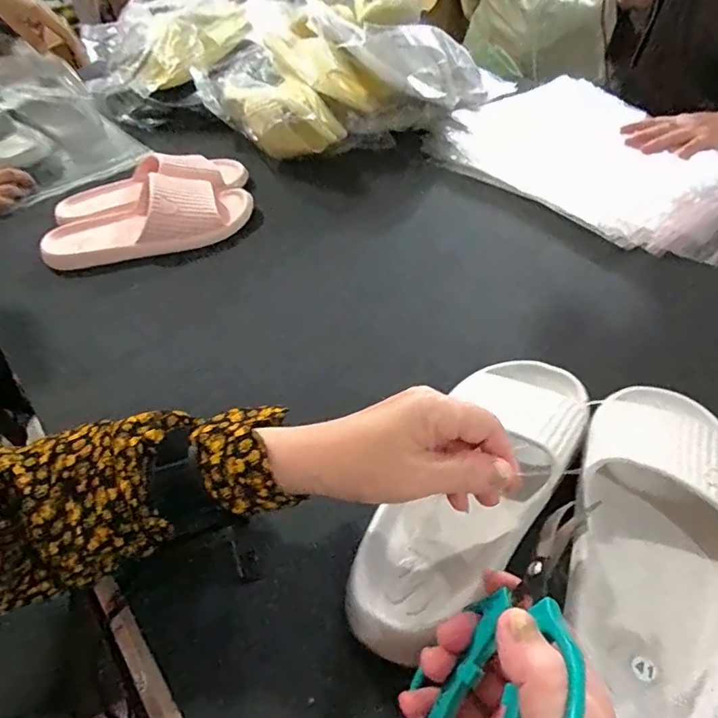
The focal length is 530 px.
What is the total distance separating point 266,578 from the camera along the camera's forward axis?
377 mm

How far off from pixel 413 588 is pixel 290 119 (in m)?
0.62

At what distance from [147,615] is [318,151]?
66.8cm

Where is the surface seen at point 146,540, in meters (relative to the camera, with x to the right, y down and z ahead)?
(-0.131, 0.112, 0.327)

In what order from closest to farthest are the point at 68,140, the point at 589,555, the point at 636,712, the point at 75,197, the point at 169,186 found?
the point at 636,712 < the point at 589,555 < the point at 169,186 < the point at 75,197 < the point at 68,140

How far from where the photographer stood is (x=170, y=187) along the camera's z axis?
693 millimetres

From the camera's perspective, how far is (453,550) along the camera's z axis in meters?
0.36

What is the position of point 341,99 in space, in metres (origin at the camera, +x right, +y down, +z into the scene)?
(-0.027, -0.384, 0.785)

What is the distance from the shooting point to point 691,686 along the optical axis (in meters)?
0.30

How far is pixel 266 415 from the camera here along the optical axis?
33.3cm

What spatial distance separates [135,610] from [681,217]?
68.0 cm

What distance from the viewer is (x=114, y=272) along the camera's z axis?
2.192 ft

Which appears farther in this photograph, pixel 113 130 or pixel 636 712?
pixel 113 130

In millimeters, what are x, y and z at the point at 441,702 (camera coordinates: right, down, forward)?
(42, 175, 269)

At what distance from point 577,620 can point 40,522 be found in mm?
330

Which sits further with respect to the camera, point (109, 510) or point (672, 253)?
point (672, 253)

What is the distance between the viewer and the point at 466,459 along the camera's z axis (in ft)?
0.94

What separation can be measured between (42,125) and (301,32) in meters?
0.46

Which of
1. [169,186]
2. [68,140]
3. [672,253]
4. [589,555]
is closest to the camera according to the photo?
[589,555]

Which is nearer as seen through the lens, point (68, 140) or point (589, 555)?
point (589, 555)

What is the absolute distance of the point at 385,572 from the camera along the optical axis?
0.35 m

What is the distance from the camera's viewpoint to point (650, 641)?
1.038 feet

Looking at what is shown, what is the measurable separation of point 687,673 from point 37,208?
3.090 ft
